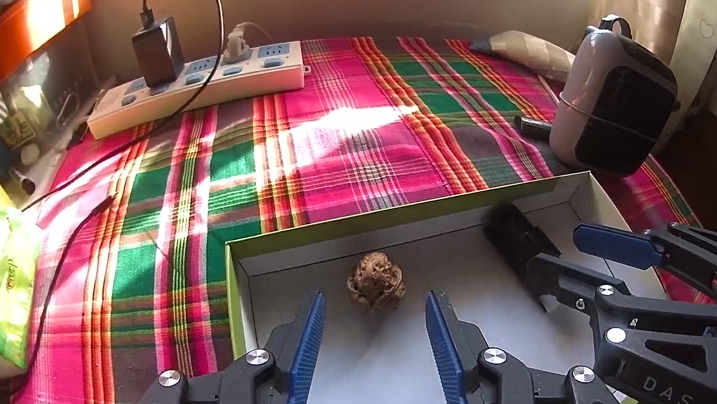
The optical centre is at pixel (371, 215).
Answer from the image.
Operator: Find the power strip in the camera frame (x forward, y left, z up) and report its coordinates in metres.
Robot: (0.252, 0.094, 0.144)
Operator: position of the walnut wrt camera, x forward, y left, z up, units metres?
Robot: (0.132, -0.001, -0.028)
